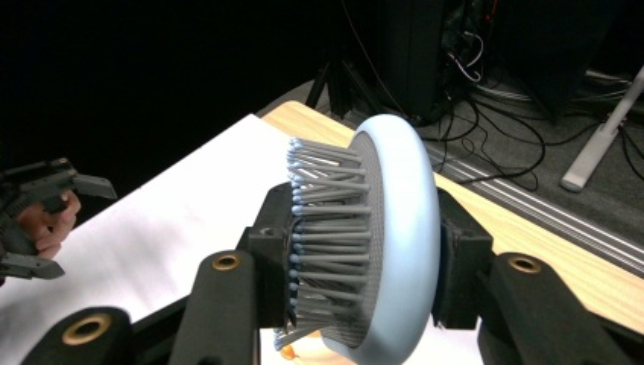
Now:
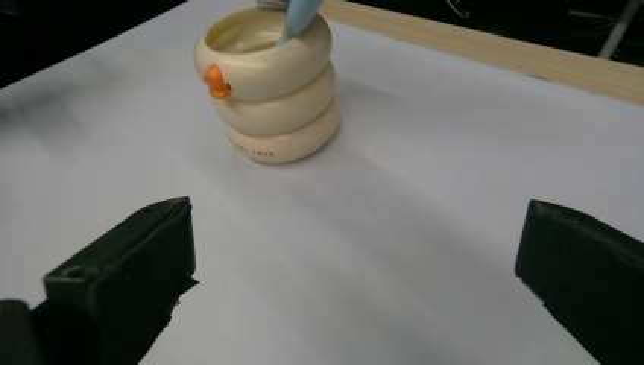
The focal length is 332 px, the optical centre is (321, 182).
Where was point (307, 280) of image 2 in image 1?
out of view
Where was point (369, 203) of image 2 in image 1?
out of view
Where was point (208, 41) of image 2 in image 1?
hidden
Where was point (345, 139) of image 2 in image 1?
hidden
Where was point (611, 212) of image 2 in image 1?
out of view
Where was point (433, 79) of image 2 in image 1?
hidden
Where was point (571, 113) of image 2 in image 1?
hidden
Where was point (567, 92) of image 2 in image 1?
hidden
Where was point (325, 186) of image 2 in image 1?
out of view
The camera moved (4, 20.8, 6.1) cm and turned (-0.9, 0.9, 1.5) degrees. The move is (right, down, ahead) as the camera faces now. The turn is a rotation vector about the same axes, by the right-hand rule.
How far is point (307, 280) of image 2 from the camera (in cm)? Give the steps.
In image 1: out of view, so can't triangulate
Depth by eye ≈ 21.5 cm
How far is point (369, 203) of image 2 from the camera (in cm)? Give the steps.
In image 1: out of view, so can't triangulate
Depth by eye ≈ 24.7 cm
